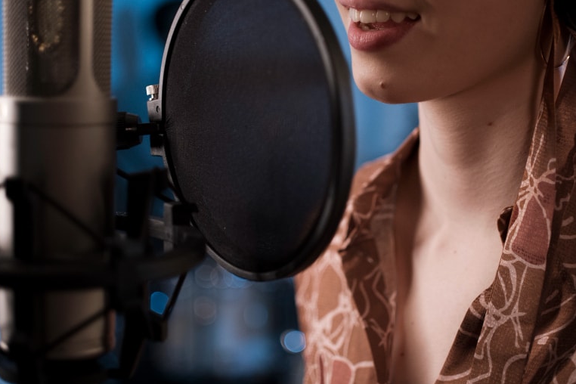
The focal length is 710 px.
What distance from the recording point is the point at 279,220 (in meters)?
0.49

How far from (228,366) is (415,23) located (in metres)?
1.74

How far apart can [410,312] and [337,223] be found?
26.6 inches

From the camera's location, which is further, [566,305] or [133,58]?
[133,58]

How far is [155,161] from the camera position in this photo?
214 centimetres

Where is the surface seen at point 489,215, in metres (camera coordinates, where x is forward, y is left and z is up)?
(1.03, -0.29, -0.03)

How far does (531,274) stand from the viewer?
33.5 inches

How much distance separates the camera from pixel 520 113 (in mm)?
951

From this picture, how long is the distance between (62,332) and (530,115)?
28.6 inches

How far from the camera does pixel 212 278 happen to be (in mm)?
2382

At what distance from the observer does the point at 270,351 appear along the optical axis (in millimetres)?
2388

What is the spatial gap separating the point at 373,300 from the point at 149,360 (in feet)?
4.73

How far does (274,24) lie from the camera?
47 cm

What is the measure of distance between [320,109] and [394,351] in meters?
0.70

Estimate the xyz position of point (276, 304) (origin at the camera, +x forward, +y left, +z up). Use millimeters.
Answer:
(2403, 39, -375)

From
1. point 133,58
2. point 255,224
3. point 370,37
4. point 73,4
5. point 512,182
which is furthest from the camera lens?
point 133,58

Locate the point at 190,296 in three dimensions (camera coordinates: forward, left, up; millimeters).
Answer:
(2360, 319, -344)

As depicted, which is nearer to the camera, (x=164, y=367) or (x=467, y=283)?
(x=467, y=283)

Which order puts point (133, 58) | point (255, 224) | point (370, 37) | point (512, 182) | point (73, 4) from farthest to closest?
point (133, 58) > point (512, 182) > point (370, 37) > point (255, 224) > point (73, 4)

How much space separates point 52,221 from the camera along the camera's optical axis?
41 centimetres

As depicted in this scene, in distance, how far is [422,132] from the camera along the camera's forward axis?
1126mm

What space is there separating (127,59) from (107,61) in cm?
197

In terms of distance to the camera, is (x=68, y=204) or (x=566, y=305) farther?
(x=566, y=305)
